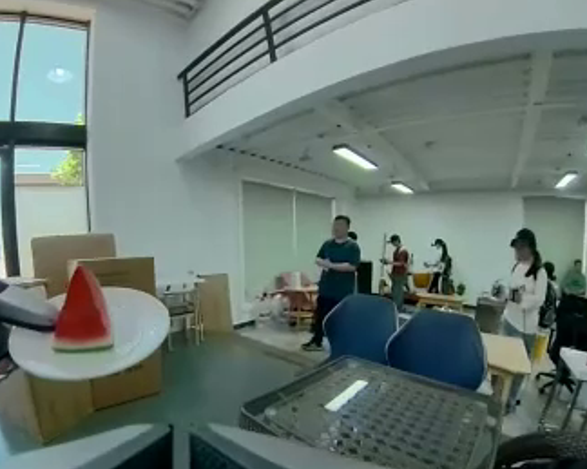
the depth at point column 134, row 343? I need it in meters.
0.18 m
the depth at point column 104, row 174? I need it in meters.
2.86 m
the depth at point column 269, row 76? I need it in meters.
2.60 m
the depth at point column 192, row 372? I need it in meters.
2.20 m
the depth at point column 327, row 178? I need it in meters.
6.78 m
